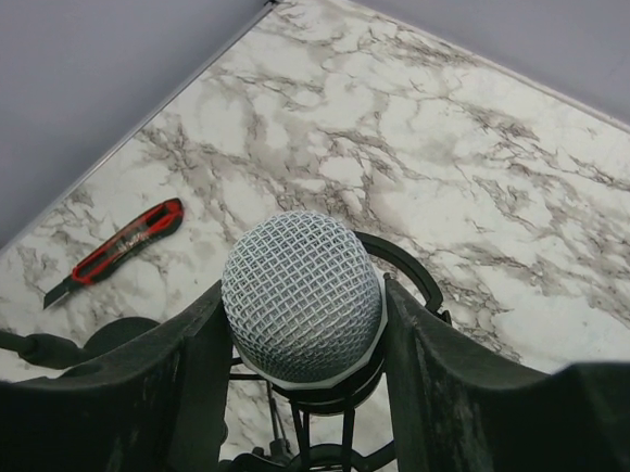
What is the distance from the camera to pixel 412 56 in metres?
0.592

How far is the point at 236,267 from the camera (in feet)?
0.374

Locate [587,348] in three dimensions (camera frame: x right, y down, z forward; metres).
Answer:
(0.273, 0.113, 0.417)

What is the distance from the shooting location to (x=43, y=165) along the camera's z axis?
21.80 inches

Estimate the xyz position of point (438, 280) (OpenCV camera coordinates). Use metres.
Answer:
(0.134, 0.048, 0.460)

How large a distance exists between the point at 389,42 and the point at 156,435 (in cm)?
63.0

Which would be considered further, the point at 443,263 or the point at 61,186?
the point at 61,186

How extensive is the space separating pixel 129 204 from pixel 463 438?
0.545m

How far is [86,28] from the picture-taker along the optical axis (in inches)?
19.88

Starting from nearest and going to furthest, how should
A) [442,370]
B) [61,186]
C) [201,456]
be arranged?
[442,370], [201,456], [61,186]

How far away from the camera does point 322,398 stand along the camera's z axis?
0.421ft

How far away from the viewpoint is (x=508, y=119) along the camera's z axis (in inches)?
21.05

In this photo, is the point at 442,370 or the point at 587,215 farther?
the point at 587,215

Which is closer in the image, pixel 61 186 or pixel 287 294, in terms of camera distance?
pixel 287 294

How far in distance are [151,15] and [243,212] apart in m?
0.295

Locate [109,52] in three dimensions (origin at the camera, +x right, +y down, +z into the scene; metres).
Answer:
(-0.261, -0.233, 0.542)

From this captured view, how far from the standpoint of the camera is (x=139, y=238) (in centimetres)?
50.0

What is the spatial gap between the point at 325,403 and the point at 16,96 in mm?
533

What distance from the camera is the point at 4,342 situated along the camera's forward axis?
0.966ft

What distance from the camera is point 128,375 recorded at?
71mm

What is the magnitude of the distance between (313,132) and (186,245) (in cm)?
21.4

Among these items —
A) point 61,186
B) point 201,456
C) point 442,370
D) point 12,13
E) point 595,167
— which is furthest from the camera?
point 61,186

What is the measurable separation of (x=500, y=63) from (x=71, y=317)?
2.066 ft
